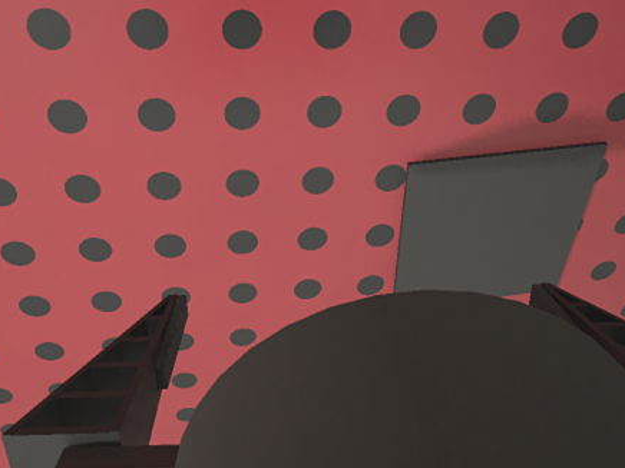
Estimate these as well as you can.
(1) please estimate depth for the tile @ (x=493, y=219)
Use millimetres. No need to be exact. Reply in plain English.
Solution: Measured from the camera, the tile @ (x=493, y=219) is 257 millimeters away.
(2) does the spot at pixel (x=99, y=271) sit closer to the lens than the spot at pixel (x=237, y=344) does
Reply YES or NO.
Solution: YES
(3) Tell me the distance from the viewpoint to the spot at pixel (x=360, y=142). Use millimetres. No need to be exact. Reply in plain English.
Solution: The spot at pixel (x=360, y=142) sits 220 millimeters from the camera.
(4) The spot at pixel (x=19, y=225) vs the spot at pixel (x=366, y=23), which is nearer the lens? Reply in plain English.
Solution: The spot at pixel (x=19, y=225) and the spot at pixel (x=366, y=23) differ in depth, and the closer of them is the spot at pixel (x=366, y=23).
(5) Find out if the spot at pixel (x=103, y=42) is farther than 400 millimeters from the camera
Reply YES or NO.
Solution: NO
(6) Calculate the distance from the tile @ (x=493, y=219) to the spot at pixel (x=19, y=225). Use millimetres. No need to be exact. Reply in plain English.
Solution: The tile @ (x=493, y=219) and the spot at pixel (x=19, y=225) are 216 millimeters apart.
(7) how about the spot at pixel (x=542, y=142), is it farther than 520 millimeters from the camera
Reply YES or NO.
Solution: NO
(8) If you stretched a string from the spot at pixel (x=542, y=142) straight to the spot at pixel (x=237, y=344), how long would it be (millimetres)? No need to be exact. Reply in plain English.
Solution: A string stretched from the spot at pixel (x=542, y=142) to the spot at pixel (x=237, y=344) would measure 182 millimeters.
